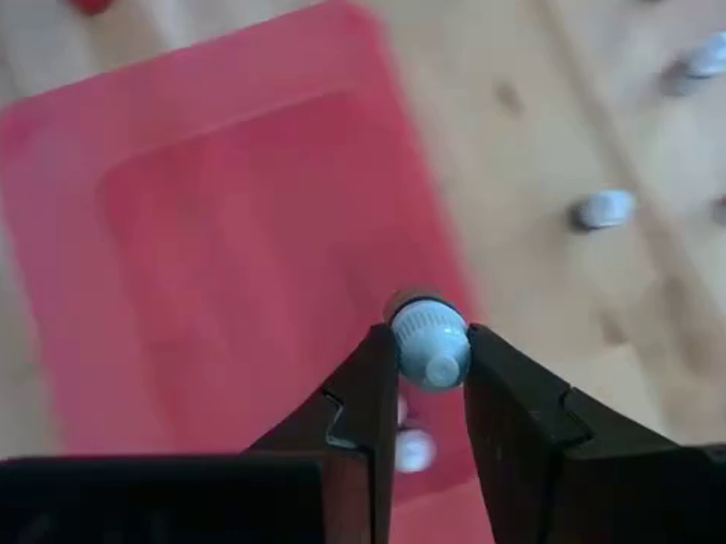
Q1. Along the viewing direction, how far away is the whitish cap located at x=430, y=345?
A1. About 3.8 inches.

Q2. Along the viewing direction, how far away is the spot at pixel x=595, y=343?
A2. About 10.6 inches.

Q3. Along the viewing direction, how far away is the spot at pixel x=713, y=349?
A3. About 10.4 inches.

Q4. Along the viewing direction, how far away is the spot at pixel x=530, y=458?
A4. About 2.6 inches.

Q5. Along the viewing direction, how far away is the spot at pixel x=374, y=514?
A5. About 2.6 inches.

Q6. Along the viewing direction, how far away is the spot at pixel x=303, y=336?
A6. About 10.9 inches.

